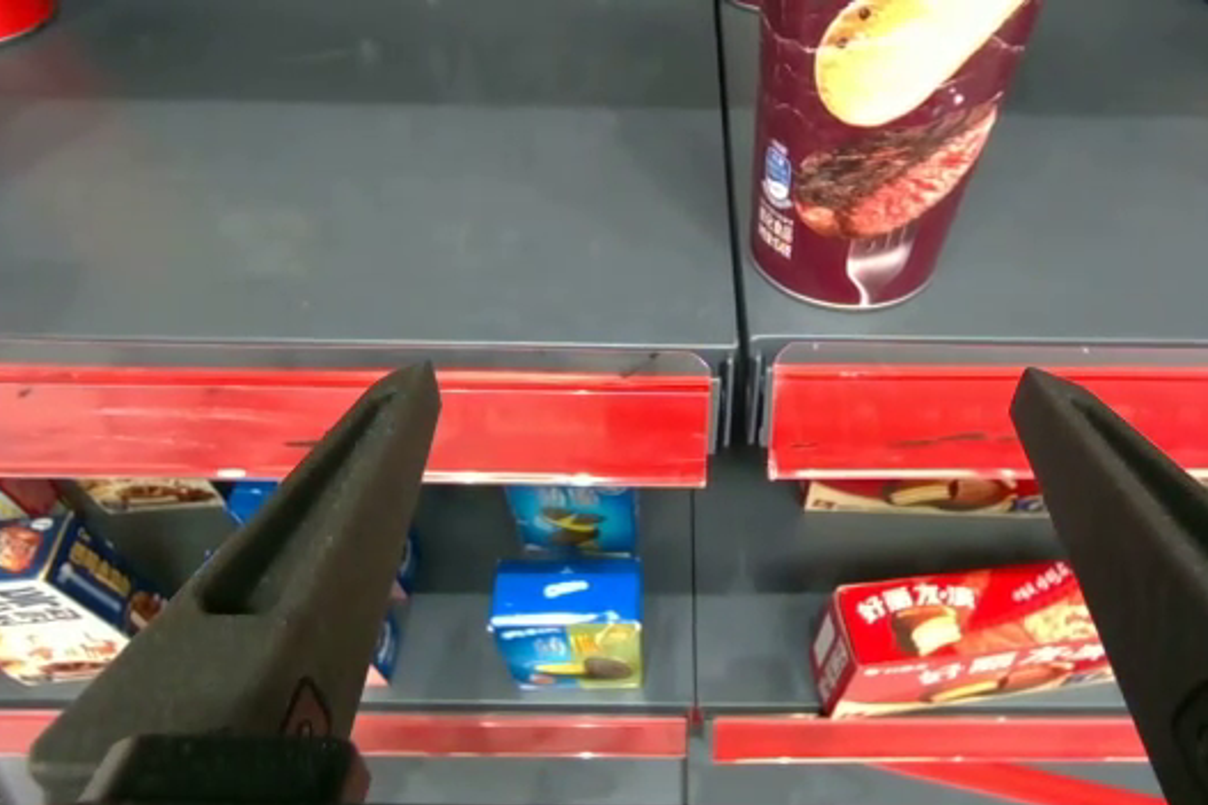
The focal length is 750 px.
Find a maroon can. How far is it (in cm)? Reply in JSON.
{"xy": [888, 69], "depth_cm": 18.1}
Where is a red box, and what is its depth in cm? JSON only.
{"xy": [934, 641], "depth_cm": 47.9}
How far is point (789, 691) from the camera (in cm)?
54.9
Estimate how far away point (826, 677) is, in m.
0.53
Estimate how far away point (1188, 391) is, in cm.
23.2
